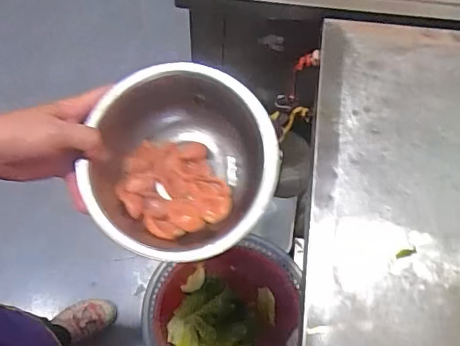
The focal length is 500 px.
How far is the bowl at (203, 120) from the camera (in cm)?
44.8
